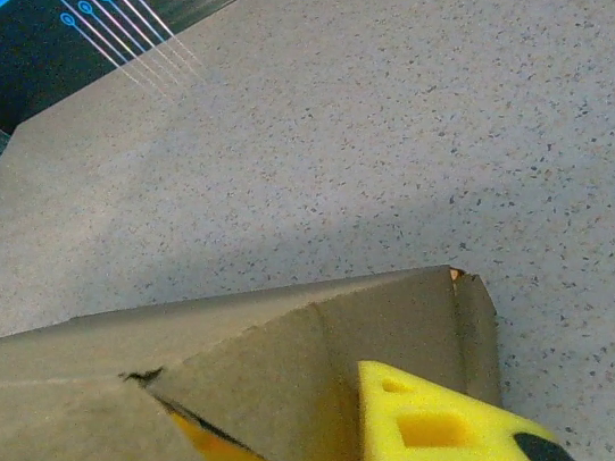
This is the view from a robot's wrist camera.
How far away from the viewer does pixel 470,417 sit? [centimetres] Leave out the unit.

6.7

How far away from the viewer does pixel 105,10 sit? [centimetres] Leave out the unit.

59.3

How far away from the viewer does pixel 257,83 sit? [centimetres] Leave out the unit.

43.7

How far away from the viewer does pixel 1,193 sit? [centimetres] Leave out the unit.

66.6

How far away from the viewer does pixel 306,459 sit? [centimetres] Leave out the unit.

7.1

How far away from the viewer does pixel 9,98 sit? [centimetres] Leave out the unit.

74.1

